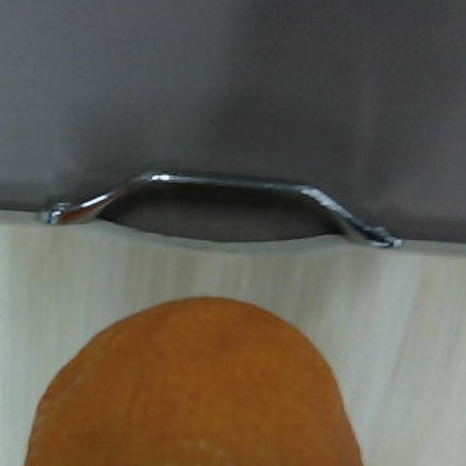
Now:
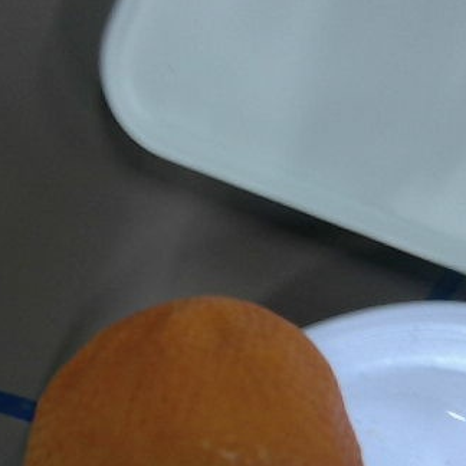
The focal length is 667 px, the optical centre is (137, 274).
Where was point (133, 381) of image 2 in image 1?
moved
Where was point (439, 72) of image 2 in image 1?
out of view
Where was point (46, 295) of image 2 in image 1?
out of view
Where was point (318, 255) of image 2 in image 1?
out of view
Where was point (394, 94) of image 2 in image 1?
out of view
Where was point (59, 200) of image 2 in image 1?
out of view
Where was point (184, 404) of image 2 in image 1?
moved
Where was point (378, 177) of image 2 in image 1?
out of view
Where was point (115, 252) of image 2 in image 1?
out of view
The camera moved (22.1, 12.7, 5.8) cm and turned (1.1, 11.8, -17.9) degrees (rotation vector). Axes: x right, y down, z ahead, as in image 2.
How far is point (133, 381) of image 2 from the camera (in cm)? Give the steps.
Match in image 1: it moved, so can't triangulate
Depth ≈ 13.7 cm
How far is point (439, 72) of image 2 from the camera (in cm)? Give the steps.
Match in image 1: out of view, so can't triangulate
Depth ≈ 23.4 cm
